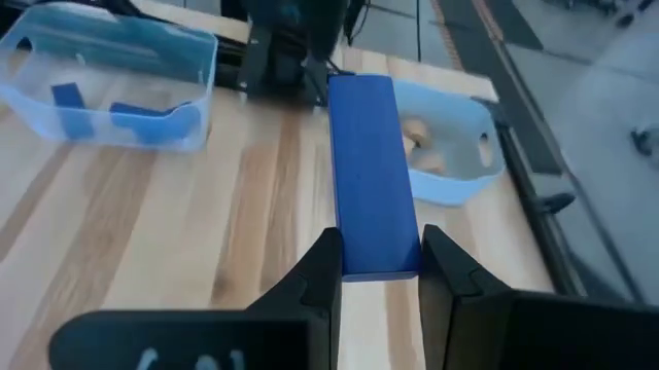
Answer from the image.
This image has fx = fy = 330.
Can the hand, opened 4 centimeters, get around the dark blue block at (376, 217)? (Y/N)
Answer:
Y
